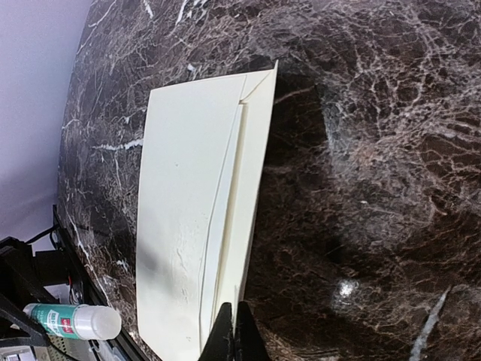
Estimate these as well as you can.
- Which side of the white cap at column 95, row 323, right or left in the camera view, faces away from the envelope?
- left
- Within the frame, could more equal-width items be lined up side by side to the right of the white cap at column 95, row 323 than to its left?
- yes
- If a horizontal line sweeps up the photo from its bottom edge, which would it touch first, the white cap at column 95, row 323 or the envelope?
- the white cap
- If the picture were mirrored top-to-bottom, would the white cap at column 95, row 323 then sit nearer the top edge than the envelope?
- yes
